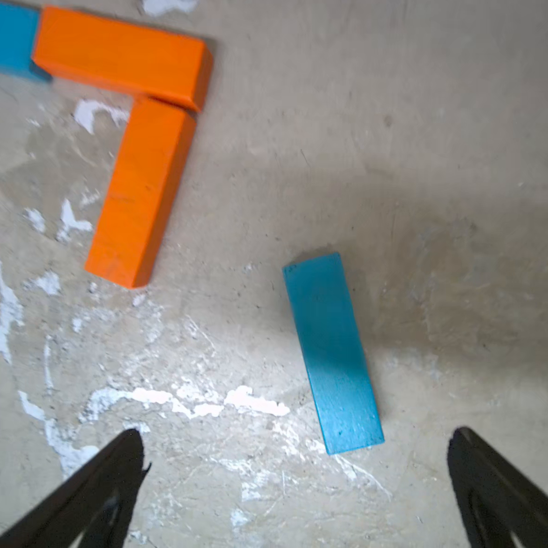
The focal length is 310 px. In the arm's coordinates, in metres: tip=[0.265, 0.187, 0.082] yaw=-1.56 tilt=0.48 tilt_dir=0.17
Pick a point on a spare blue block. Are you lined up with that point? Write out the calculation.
Spare blue block: pixel (331, 351)
Going straight down, the gripper lands at: (306, 379)
Error right in the image ≈ 0.012 m
Error up in the image ≈ 0.013 m
Image right, in the arm's axes = (cos(yaw), sin(yaw)) = (cos(-1.56), sin(-1.56)) = (0.011, -1.000)
Image up, in the arm's axes = (-sin(yaw), cos(yaw)) = (1.000, 0.011)
Move = error right × image right + error up × image up = 0.012 × (0.011, -1.000) + 0.013 × (1.000, 0.011) = (0.013, -0.012) m
New position = tip + move = (0.265, 0.187) + (0.013, -0.012) = (0.278, 0.175) m
Distance to move = √(0.013² + (-0.012)²) = 0.018 m
Lined up (within 0.02 m)? 0.018 < 0.02, so yes
